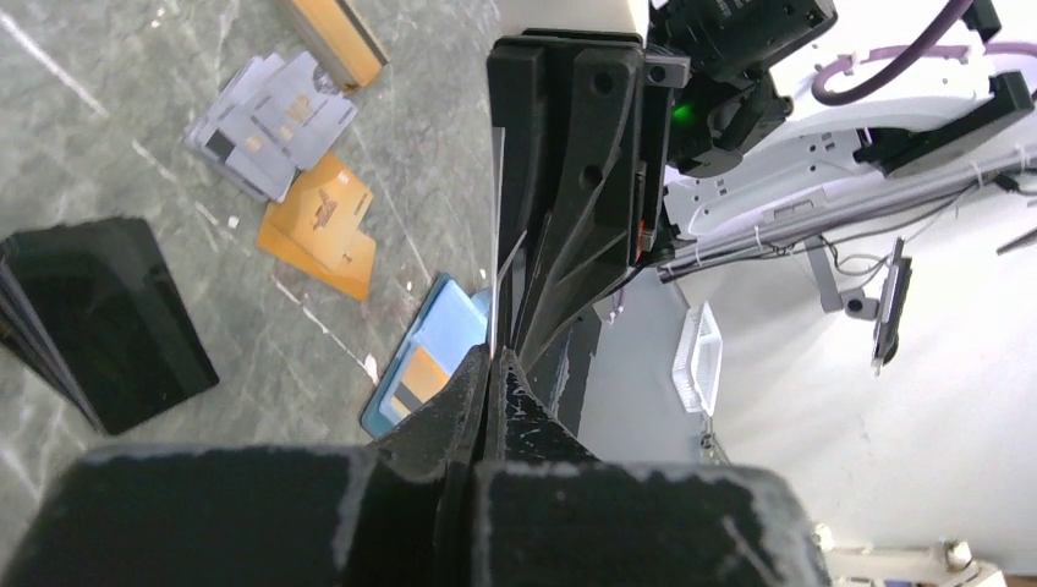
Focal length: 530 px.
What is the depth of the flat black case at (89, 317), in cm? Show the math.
Physical size ≈ 9.4 cm
Edges: (48, 227), (138, 423)
Size in pixels = √((138 − 48)² + (423 − 227)²) = 216 px
Distance = focal length × physical size / size in pixels = 530 × 9.4 / 216 = 23.1 cm
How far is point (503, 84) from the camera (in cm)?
20.1
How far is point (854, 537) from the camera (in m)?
2.048
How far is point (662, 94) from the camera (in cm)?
20.9
